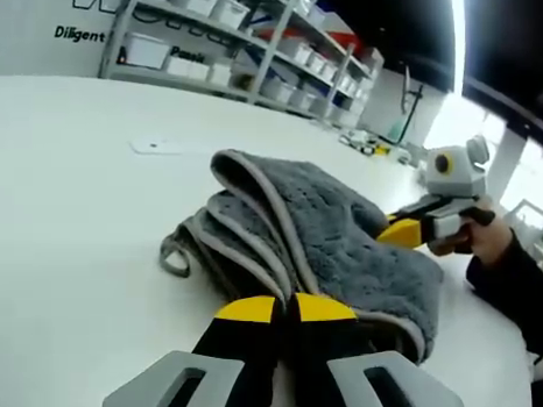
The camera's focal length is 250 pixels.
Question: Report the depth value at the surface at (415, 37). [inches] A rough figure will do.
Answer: The camera is 117 inches from the surface at (415, 37).

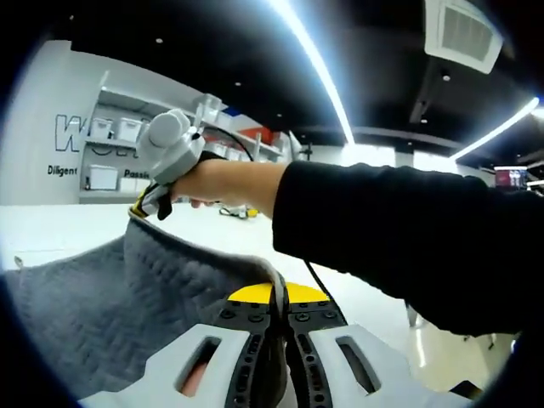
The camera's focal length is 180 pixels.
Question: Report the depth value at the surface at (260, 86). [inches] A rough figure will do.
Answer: The camera is 110 inches from the surface at (260, 86).

